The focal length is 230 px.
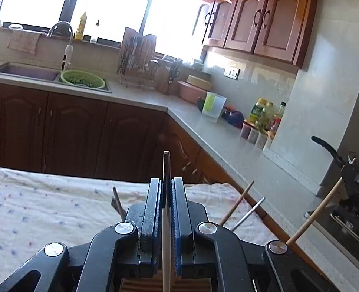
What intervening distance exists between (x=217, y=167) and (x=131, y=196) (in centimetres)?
43.6

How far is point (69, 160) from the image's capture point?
1.30 meters

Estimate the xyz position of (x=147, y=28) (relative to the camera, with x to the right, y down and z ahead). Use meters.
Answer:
(-0.265, -1.020, 1.803)

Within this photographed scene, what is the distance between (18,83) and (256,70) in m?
1.52

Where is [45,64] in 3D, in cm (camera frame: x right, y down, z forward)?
(-99.0, -59.6, 141.3)

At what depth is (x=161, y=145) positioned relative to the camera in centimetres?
141.3

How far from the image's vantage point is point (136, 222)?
0.09 meters

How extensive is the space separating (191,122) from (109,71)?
0.85 metres

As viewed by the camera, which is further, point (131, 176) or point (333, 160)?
point (131, 176)

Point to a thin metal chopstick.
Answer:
[165,254]

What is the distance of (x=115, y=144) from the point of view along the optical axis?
137.5 cm

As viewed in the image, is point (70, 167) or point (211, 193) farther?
point (70, 167)

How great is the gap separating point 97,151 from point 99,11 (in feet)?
3.85

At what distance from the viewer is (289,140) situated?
3.166ft

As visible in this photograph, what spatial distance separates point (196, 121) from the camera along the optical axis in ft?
4.22

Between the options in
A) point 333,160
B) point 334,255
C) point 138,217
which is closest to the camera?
point 138,217

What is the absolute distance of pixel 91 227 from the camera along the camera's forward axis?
426 millimetres

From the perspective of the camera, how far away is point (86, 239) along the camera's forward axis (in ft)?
1.30
